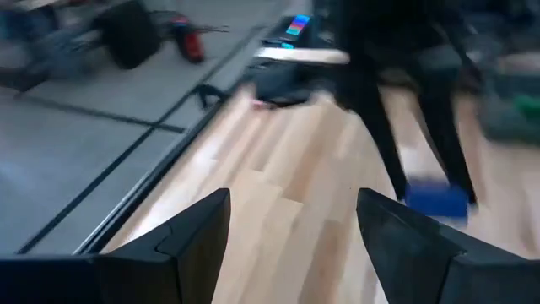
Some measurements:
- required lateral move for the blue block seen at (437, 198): right
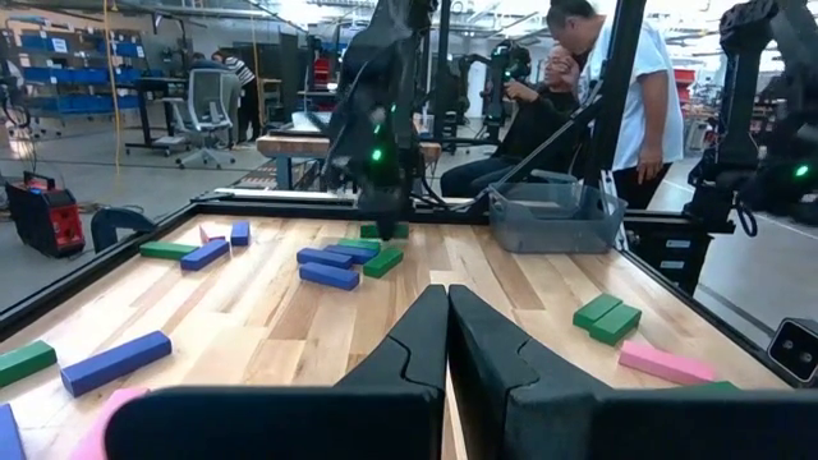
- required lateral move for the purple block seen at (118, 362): left
